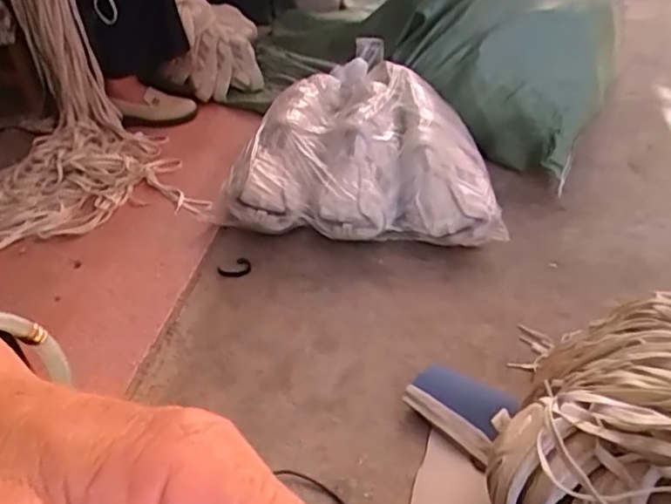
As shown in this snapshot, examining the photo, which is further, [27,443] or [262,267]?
[262,267]

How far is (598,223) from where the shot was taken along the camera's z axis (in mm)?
1145

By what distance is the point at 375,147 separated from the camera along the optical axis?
3.562ft

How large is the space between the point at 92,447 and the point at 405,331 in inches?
33.20

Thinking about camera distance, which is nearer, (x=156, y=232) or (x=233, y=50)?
(x=156, y=232)

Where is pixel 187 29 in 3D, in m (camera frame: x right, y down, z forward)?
(-0.377, -0.568, 1.579)

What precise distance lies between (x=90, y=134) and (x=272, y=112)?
51.4 cm

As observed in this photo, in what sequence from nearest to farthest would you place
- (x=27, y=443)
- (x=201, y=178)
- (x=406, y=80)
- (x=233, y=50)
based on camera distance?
(x=27, y=443) < (x=406, y=80) < (x=201, y=178) < (x=233, y=50)

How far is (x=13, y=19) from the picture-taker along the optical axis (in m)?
1.400

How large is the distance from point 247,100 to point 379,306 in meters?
0.825

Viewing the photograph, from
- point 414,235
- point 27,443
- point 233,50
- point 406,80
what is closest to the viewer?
point 27,443

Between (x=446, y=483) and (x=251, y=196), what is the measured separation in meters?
0.579

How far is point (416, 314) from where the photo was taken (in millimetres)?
1041

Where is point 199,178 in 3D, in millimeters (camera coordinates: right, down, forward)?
(-295, -160, 1345)

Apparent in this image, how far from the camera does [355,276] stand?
1080 mm

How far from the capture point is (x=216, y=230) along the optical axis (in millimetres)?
1150

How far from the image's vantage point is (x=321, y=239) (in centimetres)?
110.4

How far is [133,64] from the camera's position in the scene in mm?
1471

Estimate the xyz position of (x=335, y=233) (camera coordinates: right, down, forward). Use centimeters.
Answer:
(-0.1, -3.3, 108.5)

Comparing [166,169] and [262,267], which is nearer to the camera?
[262,267]

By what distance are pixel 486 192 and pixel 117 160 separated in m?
0.784

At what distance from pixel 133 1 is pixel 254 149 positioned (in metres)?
0.609

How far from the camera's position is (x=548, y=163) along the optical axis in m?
1.202
